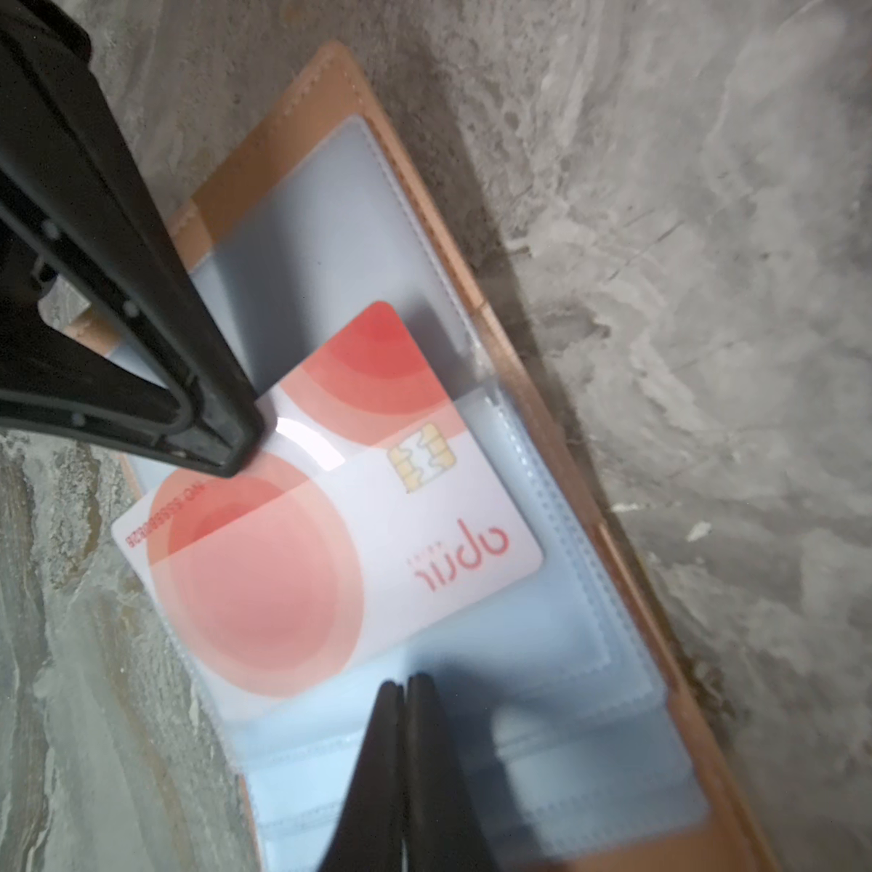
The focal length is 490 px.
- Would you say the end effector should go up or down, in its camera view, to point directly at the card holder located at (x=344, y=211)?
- Up.
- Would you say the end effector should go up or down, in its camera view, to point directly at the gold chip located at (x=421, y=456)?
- Up.
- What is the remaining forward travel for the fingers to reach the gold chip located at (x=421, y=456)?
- 1.5 cm.
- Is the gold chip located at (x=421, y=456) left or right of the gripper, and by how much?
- 0.5 cm right.
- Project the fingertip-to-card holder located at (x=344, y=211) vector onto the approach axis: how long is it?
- 4.4 cm.
